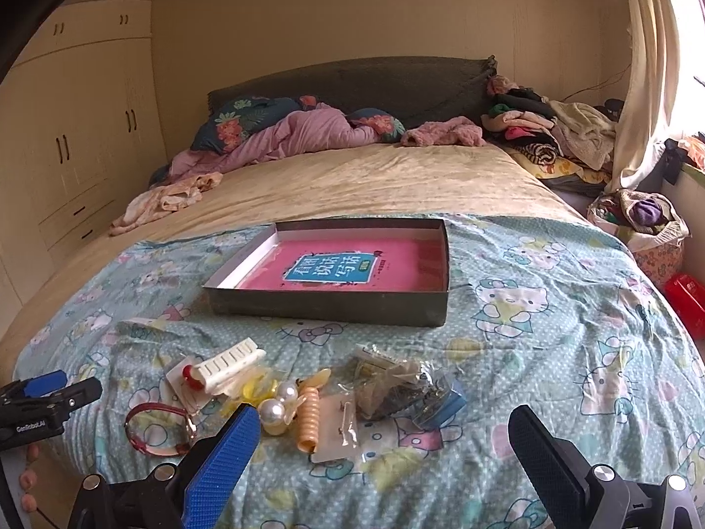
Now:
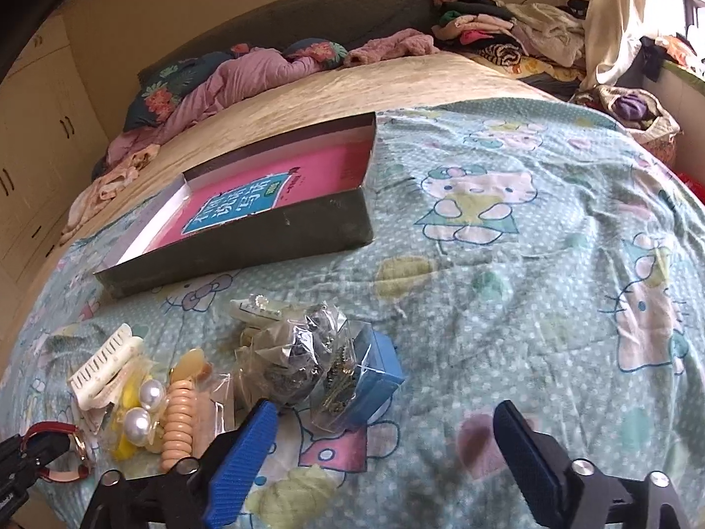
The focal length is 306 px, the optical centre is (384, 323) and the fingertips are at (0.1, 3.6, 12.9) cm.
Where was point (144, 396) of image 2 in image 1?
[281, 392]
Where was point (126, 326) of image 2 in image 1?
[251, 340]
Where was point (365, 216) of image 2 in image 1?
[445, 310]
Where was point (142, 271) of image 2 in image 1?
[255, 301]
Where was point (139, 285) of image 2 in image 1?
[246, 310]
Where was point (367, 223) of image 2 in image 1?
[444, 314]
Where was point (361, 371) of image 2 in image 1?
[450, 393]
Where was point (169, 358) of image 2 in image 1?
[287, 371]
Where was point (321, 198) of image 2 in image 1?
[418, 293]
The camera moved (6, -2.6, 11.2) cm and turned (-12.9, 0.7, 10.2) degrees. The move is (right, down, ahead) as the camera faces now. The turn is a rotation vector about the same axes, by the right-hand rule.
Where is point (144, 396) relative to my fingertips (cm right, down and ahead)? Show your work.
Same point in image 1: (281, 392)
Lens distortion: too large to triangulate
Estimated depth ≈ 13.4 cm
Right of the camera ≈ -14.1 cm
Down from the camera ≈ 4.3 cm
Offset = (right, down, depth) − fingertips = (-14.1, 4.3, 13.4) − (0.1, 3.6, 12.9) = (-14.2, 0.7, 0.5) cm
Between the fingers? no
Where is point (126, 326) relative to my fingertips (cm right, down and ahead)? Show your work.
Same point in image 1: (251, 340)
Lens distortion: too large to triangulate
Estimated depth ≈ 16.9 cm
Right of the camera ≈ -19.5 cm
Down from the camera ≈ 0.3 cm
Offset = (right, down, depth) − fingertips = (-19.5, 0.3, 16.9) − (0.1, 3.6, 12.9) = (-19.6, -3.3, 4.0) cm
Between the fingers? no
